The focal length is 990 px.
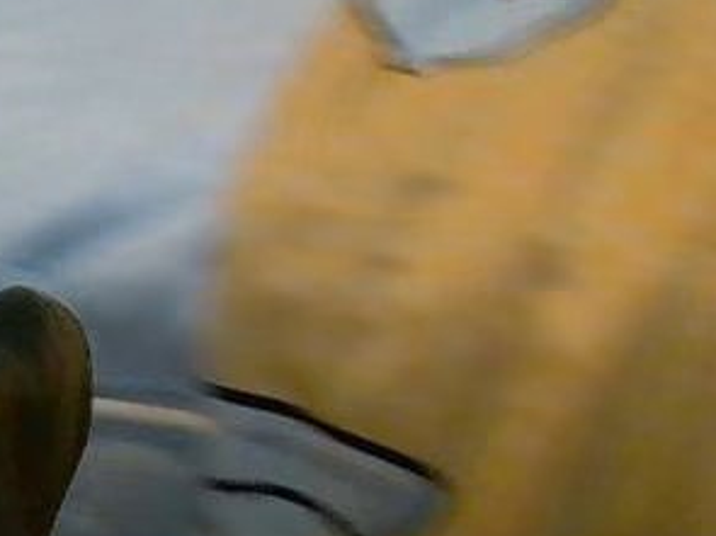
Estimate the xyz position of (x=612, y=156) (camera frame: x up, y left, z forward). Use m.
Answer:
(0.044, -0.101, 0.392)

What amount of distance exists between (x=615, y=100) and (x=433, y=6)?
0.430 feet

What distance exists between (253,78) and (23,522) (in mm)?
407

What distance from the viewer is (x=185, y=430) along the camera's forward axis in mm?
410

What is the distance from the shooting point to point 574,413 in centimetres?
35.3

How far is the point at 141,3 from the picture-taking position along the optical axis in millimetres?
554

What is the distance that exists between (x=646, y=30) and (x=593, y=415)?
0.695 feet

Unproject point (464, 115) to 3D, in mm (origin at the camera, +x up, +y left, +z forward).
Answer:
(66, -46, 422)

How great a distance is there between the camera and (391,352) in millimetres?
369

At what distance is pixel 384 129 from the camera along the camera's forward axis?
16.45 inches

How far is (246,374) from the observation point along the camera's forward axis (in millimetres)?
391

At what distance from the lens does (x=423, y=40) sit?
477 millimetres

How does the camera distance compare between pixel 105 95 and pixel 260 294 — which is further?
pixel 105 95

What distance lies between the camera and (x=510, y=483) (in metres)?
0.363

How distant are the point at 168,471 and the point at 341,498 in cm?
7.9

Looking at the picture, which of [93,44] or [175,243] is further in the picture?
[93,44]

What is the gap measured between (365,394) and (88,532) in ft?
0.548

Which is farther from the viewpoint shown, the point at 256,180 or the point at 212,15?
the point at 212,15

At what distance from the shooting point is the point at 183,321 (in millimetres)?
397

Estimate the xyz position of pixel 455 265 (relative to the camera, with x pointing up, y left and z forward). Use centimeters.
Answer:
(0.1, -3.7, 37.6)

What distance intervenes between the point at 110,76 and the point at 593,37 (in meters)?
0.235
